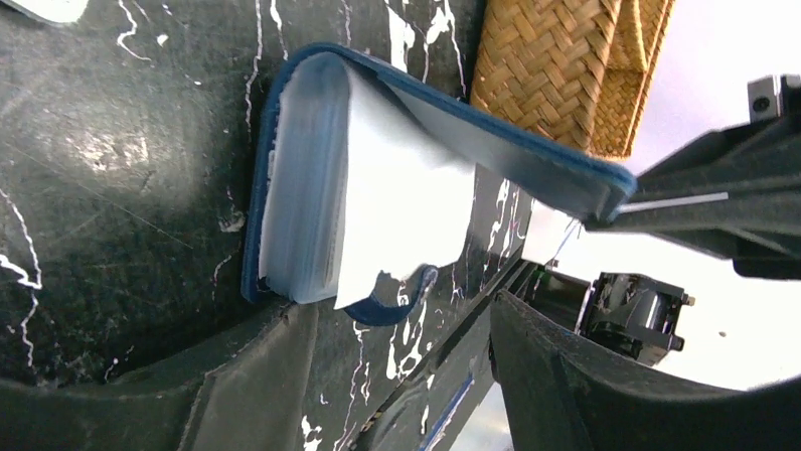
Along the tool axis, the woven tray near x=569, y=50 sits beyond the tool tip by 11.0 cm.
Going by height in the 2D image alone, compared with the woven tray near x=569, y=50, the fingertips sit lower.
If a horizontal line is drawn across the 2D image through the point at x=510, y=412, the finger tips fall above it.
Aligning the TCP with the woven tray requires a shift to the right.
